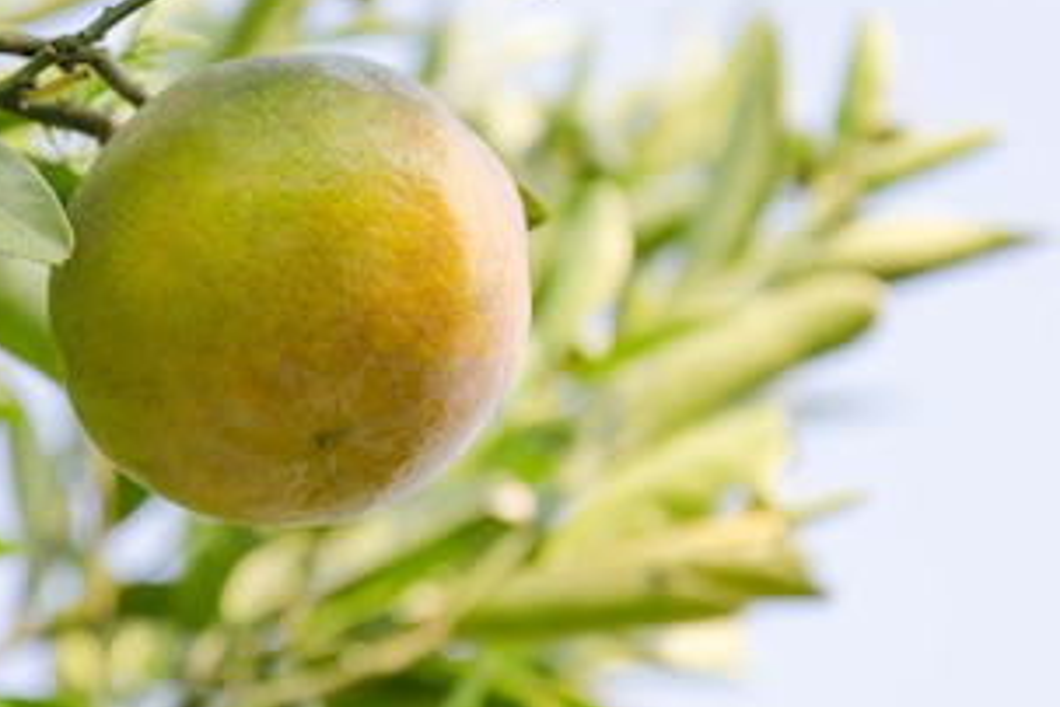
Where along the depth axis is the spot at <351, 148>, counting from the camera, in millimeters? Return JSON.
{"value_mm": 588}

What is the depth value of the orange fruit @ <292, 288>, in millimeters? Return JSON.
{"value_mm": 585}

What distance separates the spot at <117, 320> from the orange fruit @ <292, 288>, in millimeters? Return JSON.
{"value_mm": 25}

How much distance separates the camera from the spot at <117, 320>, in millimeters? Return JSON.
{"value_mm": 588}

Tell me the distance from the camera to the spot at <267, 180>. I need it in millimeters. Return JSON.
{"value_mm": 583}

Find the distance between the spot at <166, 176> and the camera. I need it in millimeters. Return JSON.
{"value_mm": 585}

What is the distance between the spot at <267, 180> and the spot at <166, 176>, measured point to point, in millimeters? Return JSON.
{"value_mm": 14}

